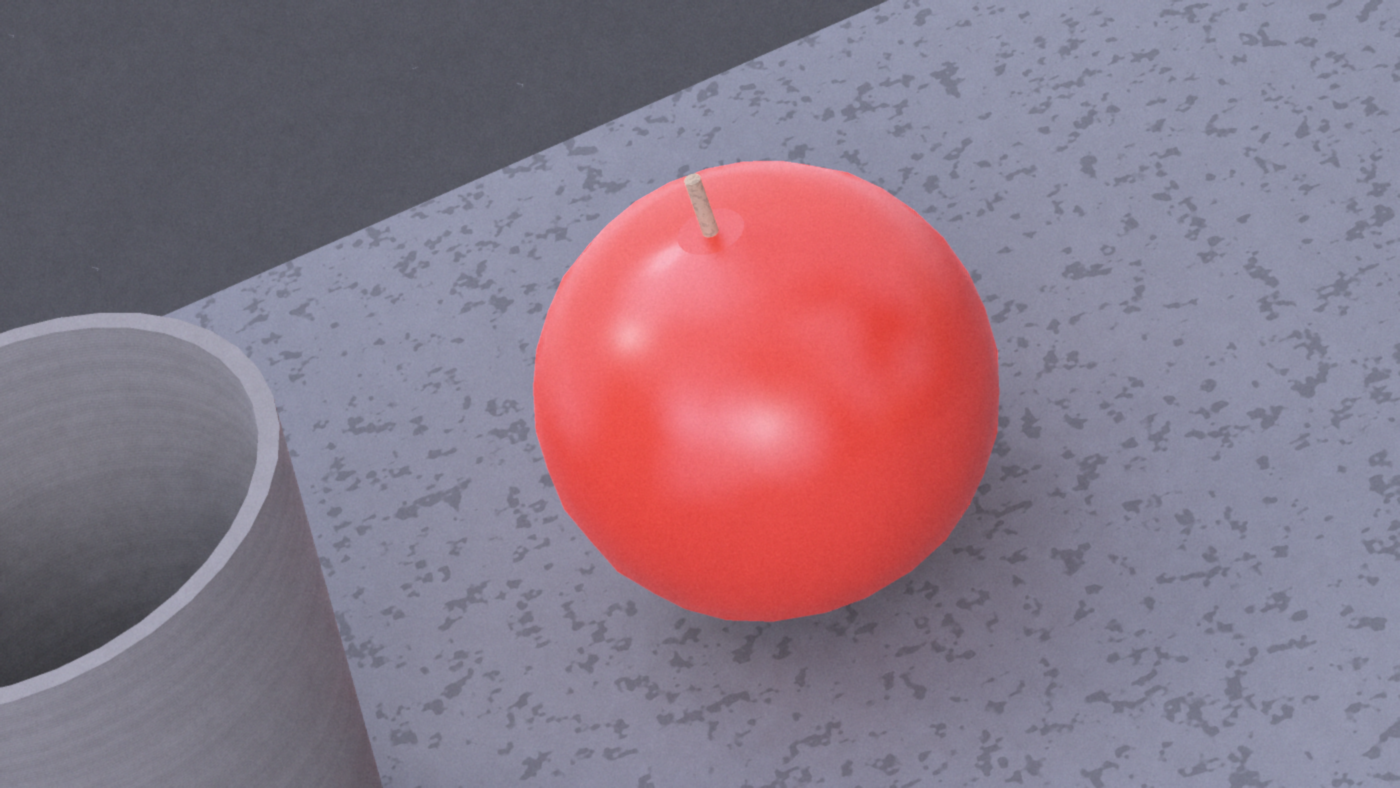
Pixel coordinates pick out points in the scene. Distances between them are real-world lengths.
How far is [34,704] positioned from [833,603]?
0.432 ft

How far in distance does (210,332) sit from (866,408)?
0.308ft

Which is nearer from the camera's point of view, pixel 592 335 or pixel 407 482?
pixel 592 335

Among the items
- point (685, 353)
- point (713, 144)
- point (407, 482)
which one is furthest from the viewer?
point (713, 144)

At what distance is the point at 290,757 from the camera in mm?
535

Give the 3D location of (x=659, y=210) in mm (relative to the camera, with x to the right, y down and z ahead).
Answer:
(-6, -27, 579)

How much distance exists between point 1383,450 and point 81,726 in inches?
8.12

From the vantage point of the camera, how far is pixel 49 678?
500 mm

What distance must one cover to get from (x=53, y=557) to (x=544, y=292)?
129 millimetres

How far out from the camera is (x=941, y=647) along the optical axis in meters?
0.587

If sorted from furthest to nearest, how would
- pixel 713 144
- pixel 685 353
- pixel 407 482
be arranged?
pixel 713 144 > pixel 407 482 > pixel 685 353

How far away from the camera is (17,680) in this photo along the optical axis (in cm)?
57.7

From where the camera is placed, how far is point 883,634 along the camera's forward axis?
59.2 centimetres

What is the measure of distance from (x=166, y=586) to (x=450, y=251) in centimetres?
12.8

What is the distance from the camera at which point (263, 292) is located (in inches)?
27.38

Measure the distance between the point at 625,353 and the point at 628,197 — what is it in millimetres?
127

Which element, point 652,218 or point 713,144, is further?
point 713,144

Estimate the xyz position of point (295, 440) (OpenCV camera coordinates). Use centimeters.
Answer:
(-6.9, 0.8, 66.3)

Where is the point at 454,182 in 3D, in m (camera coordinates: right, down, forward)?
(-0.144, -0.124, 2.281)

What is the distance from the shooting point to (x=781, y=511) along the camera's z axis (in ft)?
1.836

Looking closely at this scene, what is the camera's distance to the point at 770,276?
1.841 feet

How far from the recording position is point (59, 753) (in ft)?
1.668

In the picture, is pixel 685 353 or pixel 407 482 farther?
pixel 407 482
